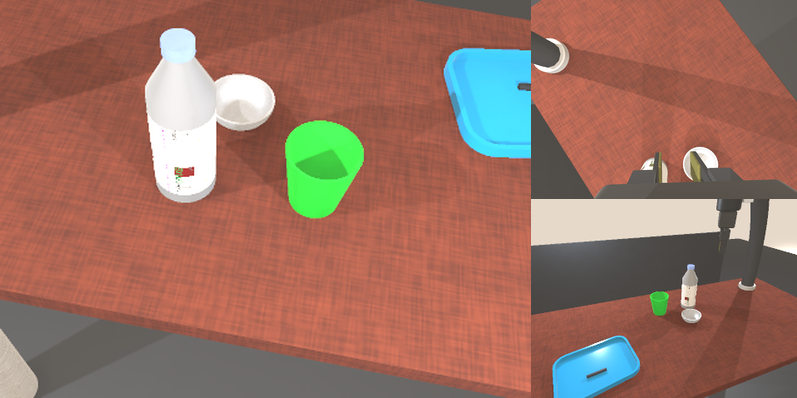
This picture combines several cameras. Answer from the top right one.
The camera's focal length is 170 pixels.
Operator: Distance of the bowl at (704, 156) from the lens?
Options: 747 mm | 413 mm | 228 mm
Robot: 413 mm
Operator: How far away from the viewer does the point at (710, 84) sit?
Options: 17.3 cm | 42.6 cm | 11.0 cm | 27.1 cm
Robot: 42.6 cm
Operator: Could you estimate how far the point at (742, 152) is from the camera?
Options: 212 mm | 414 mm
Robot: 414 mm
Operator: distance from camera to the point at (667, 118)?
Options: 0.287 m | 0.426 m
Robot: 0.426 m
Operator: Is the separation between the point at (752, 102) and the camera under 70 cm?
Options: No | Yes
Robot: Yes
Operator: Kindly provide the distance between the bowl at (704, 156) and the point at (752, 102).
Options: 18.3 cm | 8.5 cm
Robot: 18.3 cm
